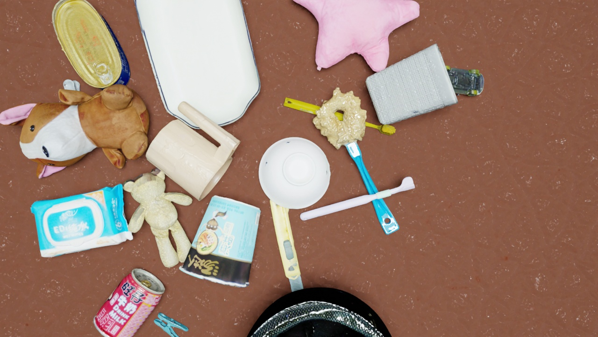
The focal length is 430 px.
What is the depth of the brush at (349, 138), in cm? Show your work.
Edges: (320, 106), (399, 227)
Real size parallel to the image plane ≈ 23.3 cm
Size in the image = √((399 − 320)² + (227 − 106)²) = 145 px
Depth = focal length × real size / size in the image = 430 × 23.3 / 145 = 69.1 cm
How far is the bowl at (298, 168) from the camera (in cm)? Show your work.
Edges: (258, 172), (330, 172)
Real size parallel to the image plane ≈ 11.4 cm
Size in the image = 330 − 258 = 72 px
Depth = focal length × real size / size in the image = 430 × 11.4 / 72 = 68.1 cm
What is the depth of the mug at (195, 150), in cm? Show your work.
Edges: (162, 128), (224, 174)
Real size parallel to the image plane ≈ 11.7 cm
Size in the image = √((224 − 162)² + (174 − 128)²) = 77 px
Depth = focal length × real size / size in the image = 430 × 11.7 / 77 = 65.3 cm
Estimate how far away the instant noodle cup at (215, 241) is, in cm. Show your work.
Edges: (233, 199), (212, 282)
Real size parallel to the image plane ≈ 13.0 cm
Size in the image = √((233 − 212)² + (282 − 199)²) = 86 px
Depth = focal length × real size / size in the image = 430 × 13.0 / 86 = 65.0 cm
